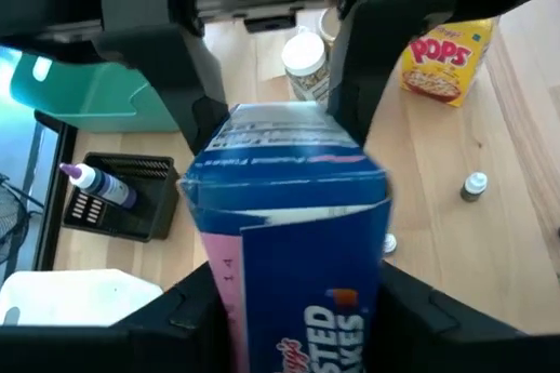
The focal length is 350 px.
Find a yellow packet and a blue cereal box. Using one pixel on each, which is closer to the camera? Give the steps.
Yellow packet: pixel (443, 57), depth ≈ 34.9 cm
Blue cereal box: pixel (284, 187), depth ≈ 6.0 cm
Depths: 6.0 < 34.9
Closer: blue cereal box
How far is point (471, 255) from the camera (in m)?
0.35
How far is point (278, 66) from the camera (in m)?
0.51
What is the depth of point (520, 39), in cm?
40.2
